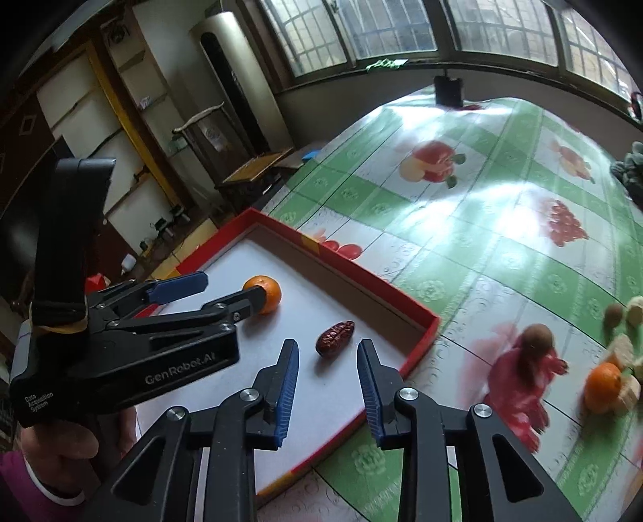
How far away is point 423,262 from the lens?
0.208m

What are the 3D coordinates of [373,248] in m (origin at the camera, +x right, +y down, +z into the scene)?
(0.049, -0.036, 0.237)

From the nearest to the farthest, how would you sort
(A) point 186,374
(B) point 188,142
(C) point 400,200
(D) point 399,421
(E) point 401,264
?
1. (D) point 399,421
2. (A) point 186,374
3. (E) point 401,264
4. (C) point 400,200
5. (B) point 188,142

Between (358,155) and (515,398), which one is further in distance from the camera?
(358,155)

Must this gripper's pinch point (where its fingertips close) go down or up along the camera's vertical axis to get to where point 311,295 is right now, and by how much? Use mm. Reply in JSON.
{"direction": "up", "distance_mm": 28}

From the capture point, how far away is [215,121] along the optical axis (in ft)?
4.274

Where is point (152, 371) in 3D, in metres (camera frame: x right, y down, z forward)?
(-0.067, 0.034, 0.076)

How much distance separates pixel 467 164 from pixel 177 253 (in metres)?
1.680

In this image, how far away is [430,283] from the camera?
0.193 meters

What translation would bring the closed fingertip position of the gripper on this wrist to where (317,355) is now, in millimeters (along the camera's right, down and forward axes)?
(-6, 15, 47)

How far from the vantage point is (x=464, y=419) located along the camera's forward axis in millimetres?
66

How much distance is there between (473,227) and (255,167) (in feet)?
4.910

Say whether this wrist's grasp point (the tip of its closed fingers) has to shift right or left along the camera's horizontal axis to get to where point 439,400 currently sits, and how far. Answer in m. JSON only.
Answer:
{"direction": "right", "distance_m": 0.073}

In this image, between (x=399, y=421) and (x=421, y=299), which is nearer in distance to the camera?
(x=399, y=421)

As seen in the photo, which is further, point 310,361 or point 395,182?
point 395,182

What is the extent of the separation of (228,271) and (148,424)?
0.644 ft

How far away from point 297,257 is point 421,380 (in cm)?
16.7

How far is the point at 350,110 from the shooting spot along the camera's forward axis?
4.313 ft

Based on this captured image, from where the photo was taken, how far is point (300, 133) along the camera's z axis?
1736 mm

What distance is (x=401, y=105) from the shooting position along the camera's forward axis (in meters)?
0.348

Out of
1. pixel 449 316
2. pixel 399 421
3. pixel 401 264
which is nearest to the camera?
pixel 399 421

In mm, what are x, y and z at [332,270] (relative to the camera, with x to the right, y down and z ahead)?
(8, -14, 223)

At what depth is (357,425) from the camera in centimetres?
13.2

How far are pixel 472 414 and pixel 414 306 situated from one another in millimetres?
98

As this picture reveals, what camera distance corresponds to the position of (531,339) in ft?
0.383

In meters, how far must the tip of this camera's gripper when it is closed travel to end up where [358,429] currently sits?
0.061

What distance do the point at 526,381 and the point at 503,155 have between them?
0.306 metres
